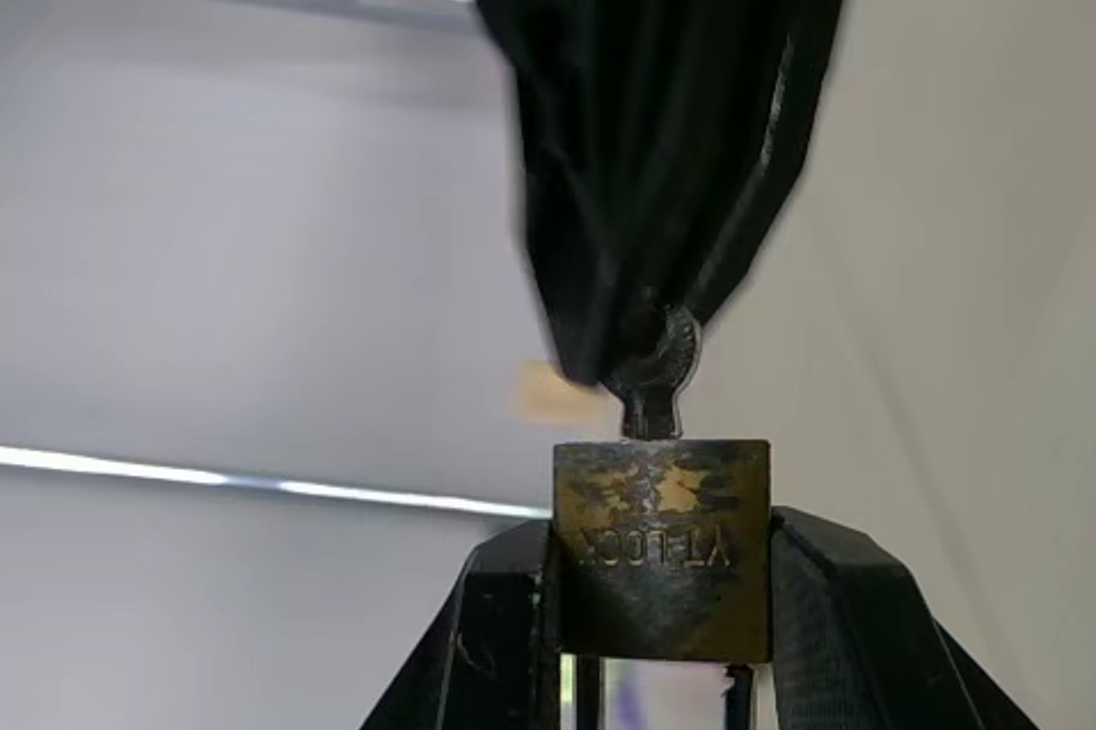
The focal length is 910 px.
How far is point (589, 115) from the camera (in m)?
0.084
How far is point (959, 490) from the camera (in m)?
0.307
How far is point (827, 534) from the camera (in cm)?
9.0
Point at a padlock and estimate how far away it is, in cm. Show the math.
Position in the image: (657, 520)
Edges: (662, 440), (662, 660)
Span in the image = 660 - 440 = 220 px
Actual span ~ 2.3 cm
Distance from the camera = focal length * actual span / span in the image = 910 * 2.3 / 220 = 9.5 cm
